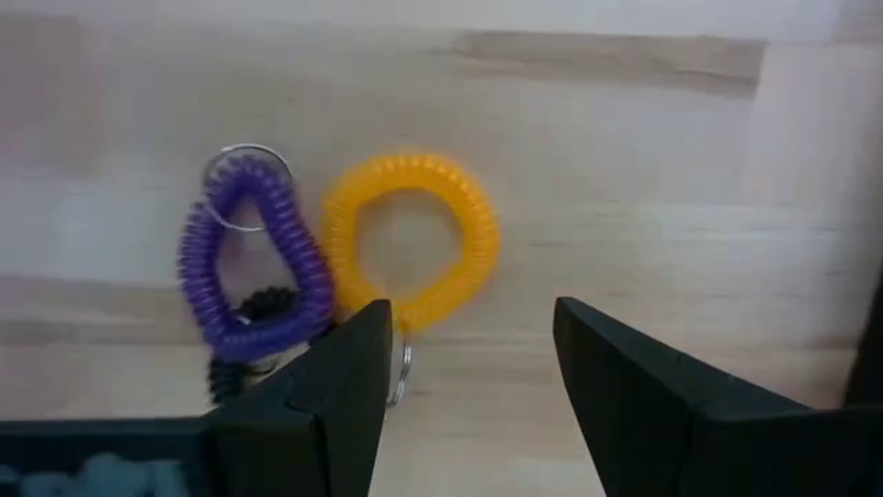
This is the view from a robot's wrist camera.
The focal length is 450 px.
Projected onto the approach axis, the distance from the fingertips to the purple coiled spring keychain at (x=251, y=276) comes to 2.7 cm.
Projected onto the approach axis, the distance from the fingertips to the orange coiled spring keychain at (x=411, y=258) comes to 2.7 cm.
With respect to the fingers, the purple coiled spring keychain at (x=251, y=276) is located on the left.
Centering the tool tip on the orange coiled spring keychain at (x=411, y=258) calls for a sideways translation of 1.9 cm to the left.
